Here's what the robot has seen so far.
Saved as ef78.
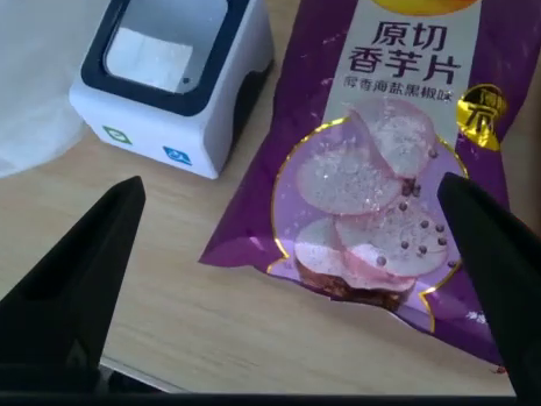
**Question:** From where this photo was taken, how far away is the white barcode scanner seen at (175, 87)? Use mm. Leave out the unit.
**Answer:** 222

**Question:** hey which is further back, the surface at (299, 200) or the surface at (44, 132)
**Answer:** surface at (44, 132)

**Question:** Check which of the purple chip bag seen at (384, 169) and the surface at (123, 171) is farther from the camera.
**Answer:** surface at (123, 171)

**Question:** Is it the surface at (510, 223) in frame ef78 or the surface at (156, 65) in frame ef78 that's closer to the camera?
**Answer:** surface at (510, 223) in frame ef78

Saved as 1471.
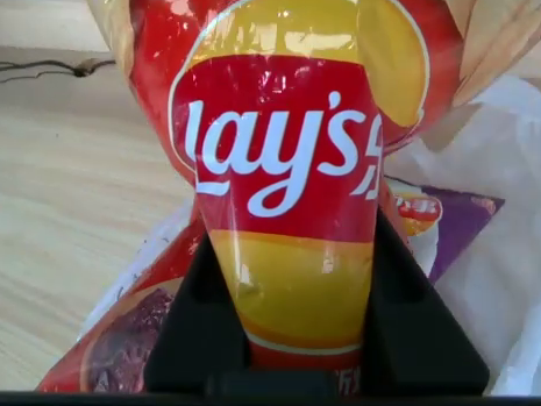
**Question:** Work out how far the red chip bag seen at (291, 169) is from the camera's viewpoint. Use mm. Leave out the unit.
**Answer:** 63

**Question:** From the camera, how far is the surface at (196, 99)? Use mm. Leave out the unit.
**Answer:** 68

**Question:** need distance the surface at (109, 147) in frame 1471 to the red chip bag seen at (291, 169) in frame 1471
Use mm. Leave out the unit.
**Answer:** 499

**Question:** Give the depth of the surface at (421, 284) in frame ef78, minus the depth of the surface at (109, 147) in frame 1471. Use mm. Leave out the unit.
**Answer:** -325

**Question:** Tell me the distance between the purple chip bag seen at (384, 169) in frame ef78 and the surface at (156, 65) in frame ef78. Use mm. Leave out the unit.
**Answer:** 144

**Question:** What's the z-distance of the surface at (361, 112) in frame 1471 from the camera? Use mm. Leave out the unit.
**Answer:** 64

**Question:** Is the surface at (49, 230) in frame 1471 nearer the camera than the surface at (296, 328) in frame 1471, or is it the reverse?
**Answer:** surface at (296, 328) in frame 1471

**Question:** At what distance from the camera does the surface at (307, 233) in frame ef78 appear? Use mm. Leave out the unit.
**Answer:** 190

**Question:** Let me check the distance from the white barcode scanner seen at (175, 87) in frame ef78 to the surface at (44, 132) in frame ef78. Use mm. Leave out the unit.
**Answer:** 99

